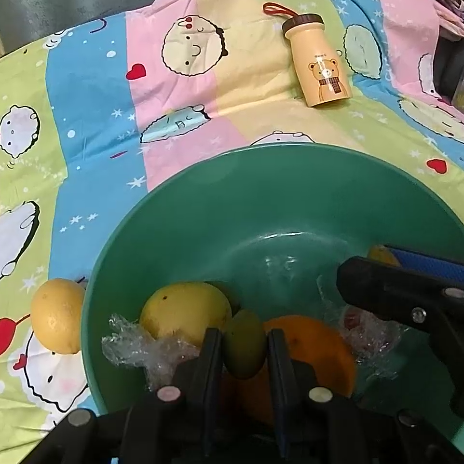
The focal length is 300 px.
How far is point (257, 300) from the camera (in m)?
0.203
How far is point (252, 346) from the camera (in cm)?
11.2
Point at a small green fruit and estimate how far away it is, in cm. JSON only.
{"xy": [245, 351], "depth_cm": 11.1}
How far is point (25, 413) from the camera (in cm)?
16.0
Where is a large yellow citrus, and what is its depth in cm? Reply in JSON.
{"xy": [184, 313], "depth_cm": 15.2}
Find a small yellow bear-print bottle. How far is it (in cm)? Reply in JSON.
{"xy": [320, 64], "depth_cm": 32.5}
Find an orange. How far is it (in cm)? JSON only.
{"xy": [315, 349], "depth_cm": 13.4}
